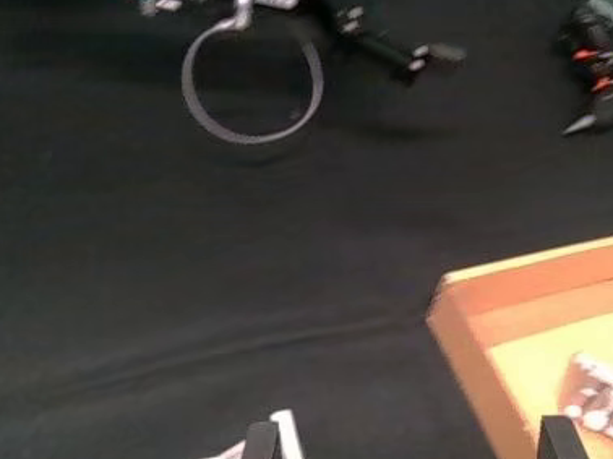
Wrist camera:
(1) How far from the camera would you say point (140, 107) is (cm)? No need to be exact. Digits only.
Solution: 44
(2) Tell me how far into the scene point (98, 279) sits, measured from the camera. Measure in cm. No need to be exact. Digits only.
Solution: 35
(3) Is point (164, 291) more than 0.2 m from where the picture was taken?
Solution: yes
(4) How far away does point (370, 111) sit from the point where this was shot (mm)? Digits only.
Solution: 469
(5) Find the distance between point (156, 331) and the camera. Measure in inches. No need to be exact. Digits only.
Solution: 13
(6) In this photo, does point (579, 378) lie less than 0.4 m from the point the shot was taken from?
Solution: yes
